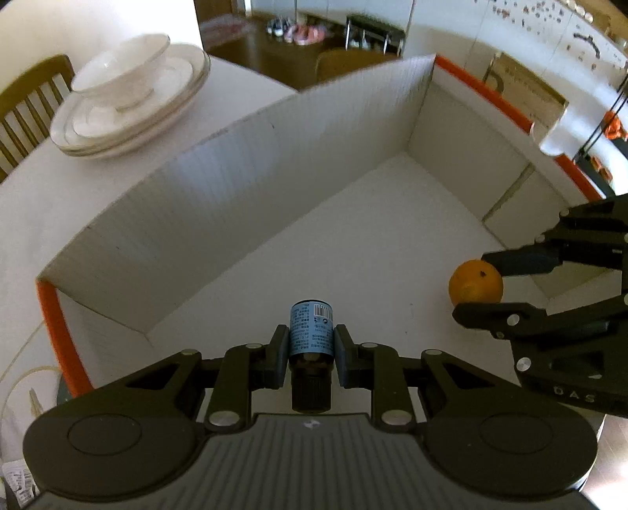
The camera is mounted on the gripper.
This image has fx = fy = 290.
What's the camera's distance to pixel (x=291, y=290), in inches? Format: JSON Answer: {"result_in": 7.6}
What's the camera's distance to pixel (x=315, y=393), in inches? Format: JSON Answer: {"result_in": 4.4}
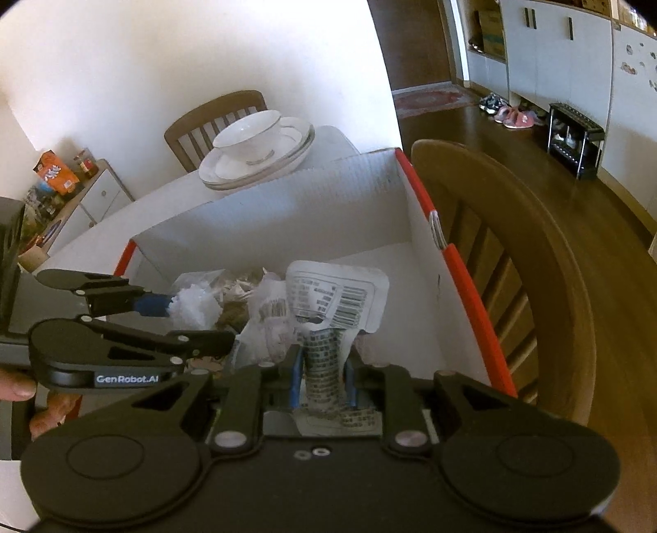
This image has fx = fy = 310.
What's the camera's distance to pixel (x=402, y=397), in inches? Format: JSON Answer: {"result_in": 2.9}
What's the camera's distance to pixel (x=463, y=224), in inches? Format: JSON Answer: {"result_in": 14.3}
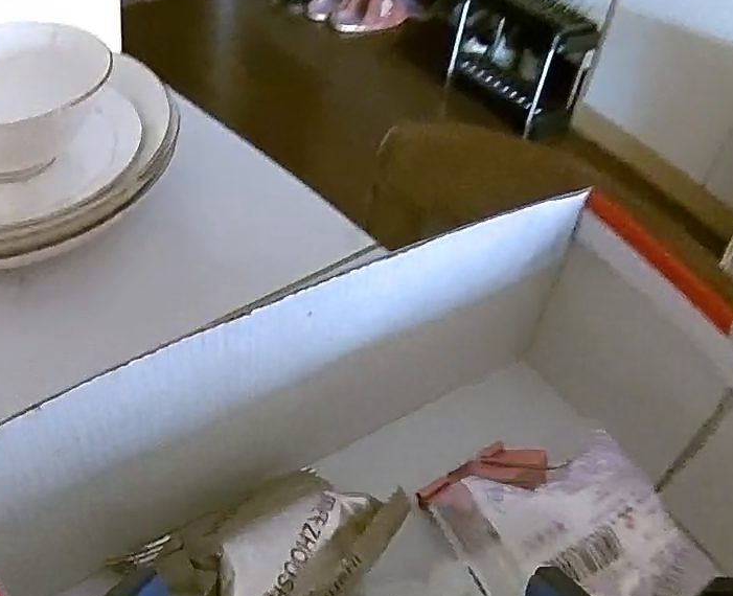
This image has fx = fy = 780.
What's the camera's distance to pixel (x=204, y=6), in inches? Format: JSON Answer: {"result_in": 90.1}
What's the camera's distance to pixel (x=233, y=408), in inches? Format: JSON Answer: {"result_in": 10.3}
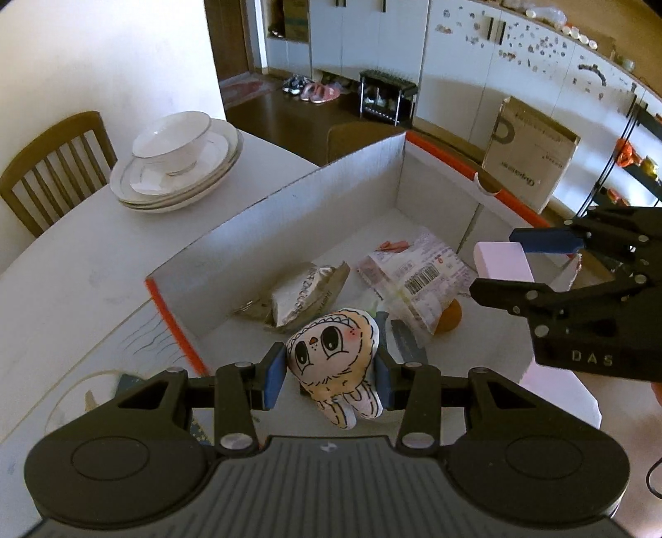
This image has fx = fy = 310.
What's the camera's distance to pixel (x=389, y=72), in inches? Format: JSON Answer: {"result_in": 64.3}
What's the camera's distance to pixel (x=401, y=102), in inches? Format: JSON Answer: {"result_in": 67.5}
